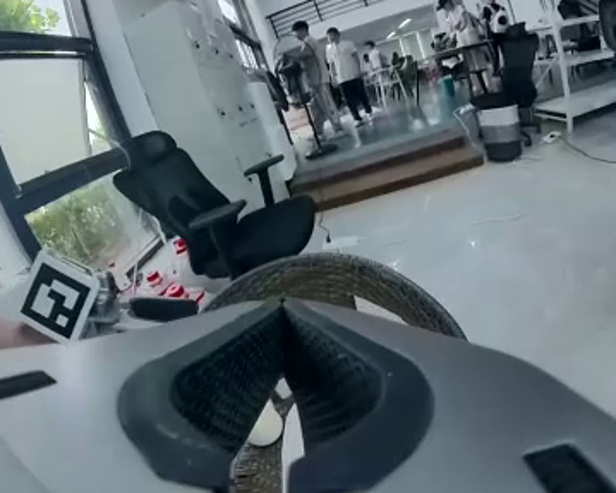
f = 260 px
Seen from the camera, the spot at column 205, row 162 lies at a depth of 1.50 m.
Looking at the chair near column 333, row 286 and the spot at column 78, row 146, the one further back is the spot at column 78, row 146.
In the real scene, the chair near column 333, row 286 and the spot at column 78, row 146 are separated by 1.76 m, point to point.
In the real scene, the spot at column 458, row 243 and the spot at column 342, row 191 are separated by 1.16 m, point to point.
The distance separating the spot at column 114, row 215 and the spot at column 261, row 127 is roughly 1.39 m.
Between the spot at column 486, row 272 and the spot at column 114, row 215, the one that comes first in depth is the spot at column 486, row 272.
